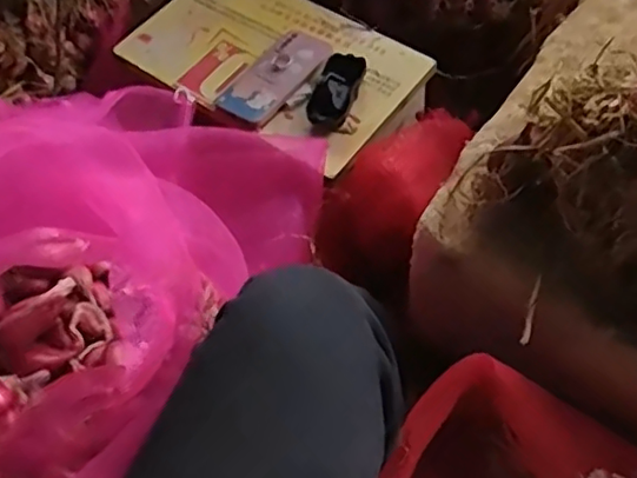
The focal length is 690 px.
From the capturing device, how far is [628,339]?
21.93 inches

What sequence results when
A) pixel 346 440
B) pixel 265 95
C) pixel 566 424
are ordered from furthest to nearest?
pixel 265 95 → pixel 566 424 → pixel 346 440

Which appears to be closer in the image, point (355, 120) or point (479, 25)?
point (355, 120)

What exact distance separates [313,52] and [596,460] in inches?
25.11

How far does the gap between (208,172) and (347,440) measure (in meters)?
0.49

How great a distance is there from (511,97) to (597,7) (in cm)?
15.7

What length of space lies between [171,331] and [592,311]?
354mm

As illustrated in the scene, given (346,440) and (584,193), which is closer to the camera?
(346,440)

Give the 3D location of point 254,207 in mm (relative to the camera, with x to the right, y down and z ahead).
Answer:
(-75, -37, 818)

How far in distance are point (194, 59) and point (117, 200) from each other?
23.35 inches

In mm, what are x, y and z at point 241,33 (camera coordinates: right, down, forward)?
(-109, -294, 990)

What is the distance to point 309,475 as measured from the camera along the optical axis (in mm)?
373

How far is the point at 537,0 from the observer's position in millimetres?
995

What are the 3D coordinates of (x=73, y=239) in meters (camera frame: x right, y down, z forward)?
(-0.181, 0.000, 0.514)

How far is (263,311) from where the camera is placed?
407 mm

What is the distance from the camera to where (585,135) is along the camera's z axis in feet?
1.73

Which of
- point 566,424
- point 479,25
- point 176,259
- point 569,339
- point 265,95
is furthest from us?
point 479,25

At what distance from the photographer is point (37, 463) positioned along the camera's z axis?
16.87 inches

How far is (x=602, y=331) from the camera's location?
0.58m

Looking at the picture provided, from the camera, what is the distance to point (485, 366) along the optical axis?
1.742ft

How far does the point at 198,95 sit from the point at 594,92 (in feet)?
1.77

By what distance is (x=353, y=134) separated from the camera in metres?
0.88

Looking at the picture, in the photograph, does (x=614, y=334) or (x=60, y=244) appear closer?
(x=60, y=244)
